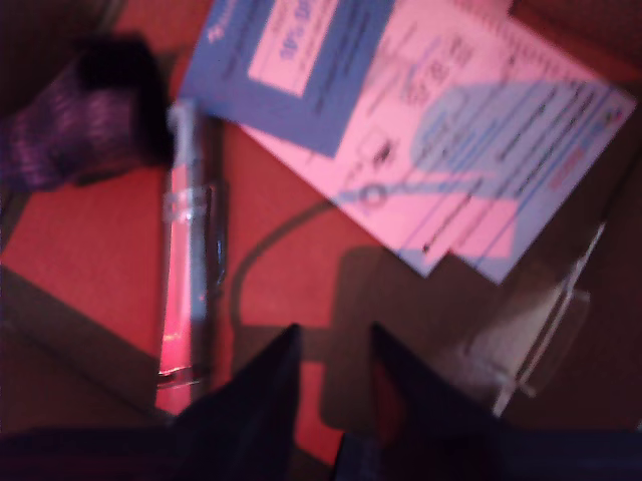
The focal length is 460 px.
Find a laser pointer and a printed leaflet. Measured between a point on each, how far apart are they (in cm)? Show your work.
Laser pointer: at (188, 291), depth ≈ 16.5 cm
Printed leaflet: at (421, 120), depth ≈ 16.8 cm
Difference across the image ≈ 10.6 cm
Depth difference = 16.8 - 16.5 = 0.3 cm
Distance = sqrt(difference across the image^2 + depth difference^2) = sqrt(10.6^2 + 0.3^2) = 10.6 cm
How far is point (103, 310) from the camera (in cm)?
17.9
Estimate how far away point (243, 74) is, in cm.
17.3
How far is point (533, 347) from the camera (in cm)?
16.2
